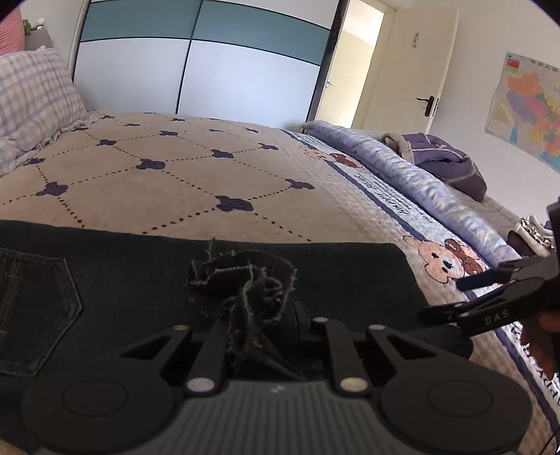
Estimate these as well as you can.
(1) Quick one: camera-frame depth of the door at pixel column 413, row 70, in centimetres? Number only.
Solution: 164.7
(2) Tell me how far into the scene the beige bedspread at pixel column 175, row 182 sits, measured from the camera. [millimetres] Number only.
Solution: 407
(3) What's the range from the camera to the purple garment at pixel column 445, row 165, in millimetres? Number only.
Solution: 745
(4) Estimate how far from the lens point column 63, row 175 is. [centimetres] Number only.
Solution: 34.4
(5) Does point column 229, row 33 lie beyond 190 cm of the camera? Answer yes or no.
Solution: no
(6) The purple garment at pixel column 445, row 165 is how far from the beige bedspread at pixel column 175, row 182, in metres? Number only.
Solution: 0.847
